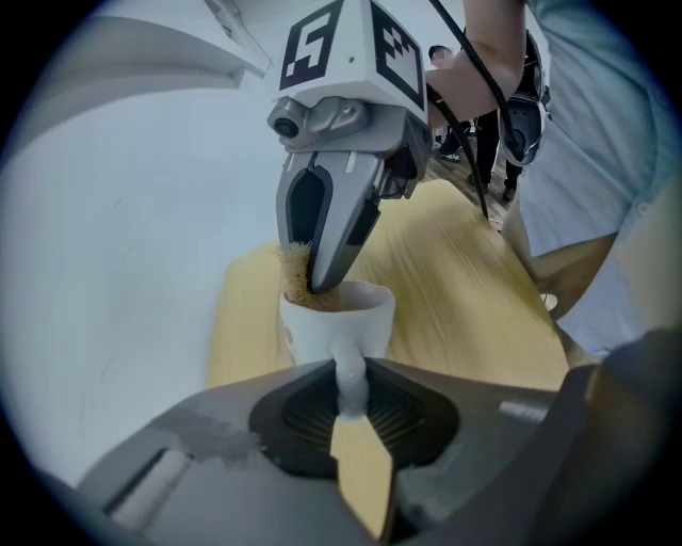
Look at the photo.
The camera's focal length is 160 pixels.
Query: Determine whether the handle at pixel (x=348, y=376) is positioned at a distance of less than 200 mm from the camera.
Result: yes
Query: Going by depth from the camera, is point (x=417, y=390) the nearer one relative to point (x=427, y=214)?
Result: yes
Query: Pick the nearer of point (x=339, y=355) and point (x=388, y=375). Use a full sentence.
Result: The nearer to the camera, of point (x=339, y=355) and point (x=388, y=375), is point (x=388, y=375).
